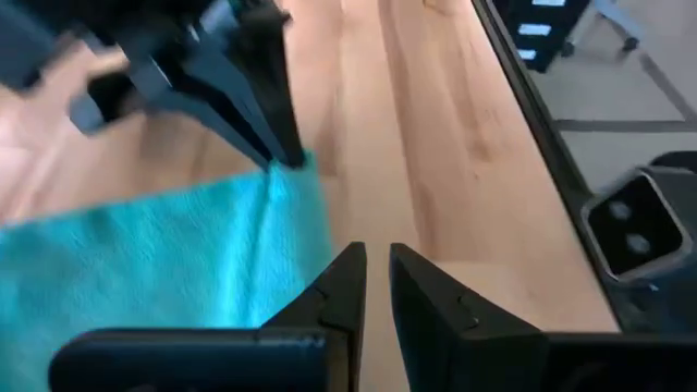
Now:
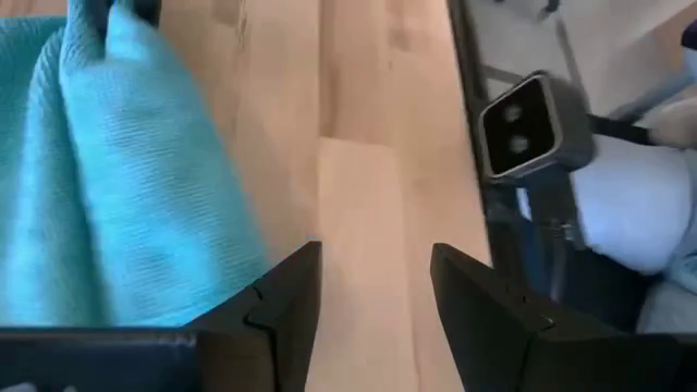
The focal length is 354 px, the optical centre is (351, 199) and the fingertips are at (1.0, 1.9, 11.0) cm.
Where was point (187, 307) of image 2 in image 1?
out of view
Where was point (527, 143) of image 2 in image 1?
[650, 243]
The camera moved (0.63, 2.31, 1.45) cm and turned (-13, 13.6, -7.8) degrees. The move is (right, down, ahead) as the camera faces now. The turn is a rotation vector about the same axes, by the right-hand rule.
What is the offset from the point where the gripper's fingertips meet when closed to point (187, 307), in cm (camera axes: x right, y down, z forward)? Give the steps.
Match in image 1: out of view, so can't triangulate
Depth ≈ 10.4 cm
Right of the camera = (x − centre x) × depth / focal length = (187 − 351) × 10.4 / 354 = -4.8 cm
Down from the camera = (y − centre y) × depth / focal length = (307 − 199) × 10.4 / 354 = 3.2 cm
Offset = (right, down, depth) − fingertips = (-4.8, 3.2, 10.4) − (1.0, 1.9, 11.0) = (-5.8, 1.3, -0.6) cm
Between the fingers? no
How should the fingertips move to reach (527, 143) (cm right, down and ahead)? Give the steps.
Match in image 1: (650, 243)
Lens distortion: small
Without the rotation = (650, 243) rotated by (13, -13.6, 7.8) degrees = (524, 191)
Disparity in y = 191 − 143 = 48 px
Pixels from centre = 191 − 199 = -8 px
Depth = (focal length × move down − pixels from centre × move ahead) / disparity = (354 × 2.31 − (-8) × 1.45) / 48 = (817.74 − (-11.6)) / 48 = 829.34 / 48 = 17.3 cm
Right of the camera = (x − centre x) × depth / focal length = (527 − 351) × 17.3 / 354 = 8.6 cm
Down from the camera = (y − centre y) × depth / focal length = (143 − 199) × 17.3 / 354 = -2.7 cm
Offset = (right, down, depth) − fingertips = (8.6, -2.7, 17.3) − (1.0, 1.9, 11.0) = (7.6, -4.6, 6.3) cm
Between the fingers? no
